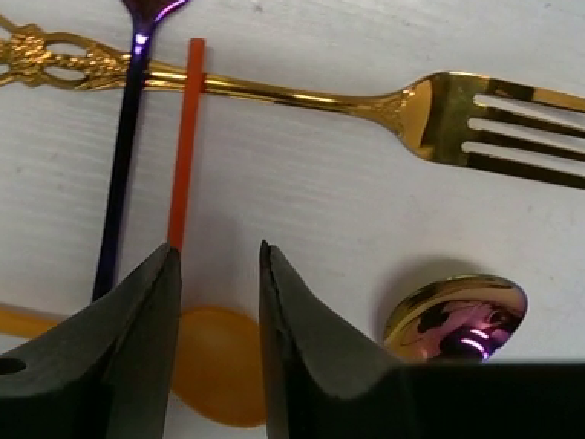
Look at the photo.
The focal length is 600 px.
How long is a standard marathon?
About 42.2 kilometres

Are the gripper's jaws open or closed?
The gripper's jaws are open, with a gap between them.

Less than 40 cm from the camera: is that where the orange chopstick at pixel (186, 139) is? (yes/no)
yes

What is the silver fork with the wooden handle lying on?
The fork is gold all over and has an ornate metal handle, and it's lying on a pale surface.

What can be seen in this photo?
There is a metal fork, a shiny rounded spoon-like piece, a thin red-orange stick, a dark purple handle, an orange rounded object, a yellow-orange strip at the left and black gripper jaws on a pale surface.

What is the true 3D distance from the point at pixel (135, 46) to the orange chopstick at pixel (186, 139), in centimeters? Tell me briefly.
Looks like 3.0 cm.

